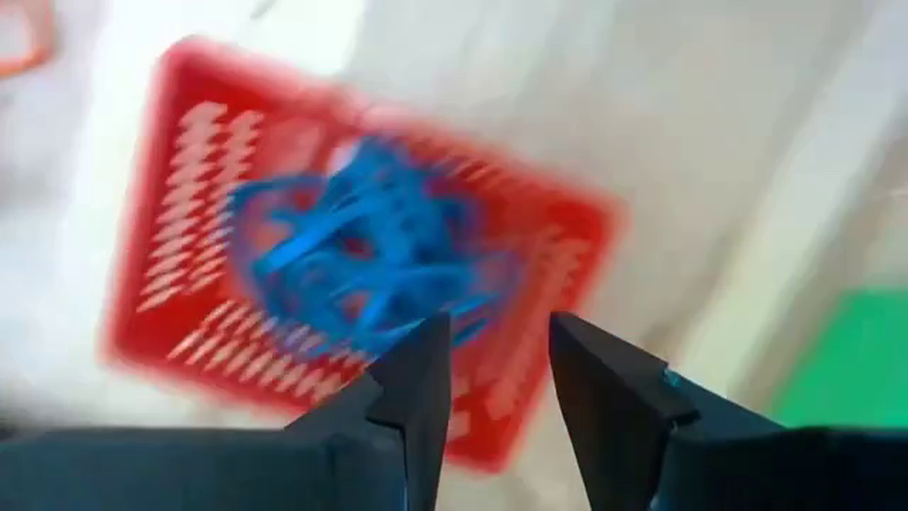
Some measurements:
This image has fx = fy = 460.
- finger alignment to the red basket at (186,185) (m): left: 0.108, then up: 0.025
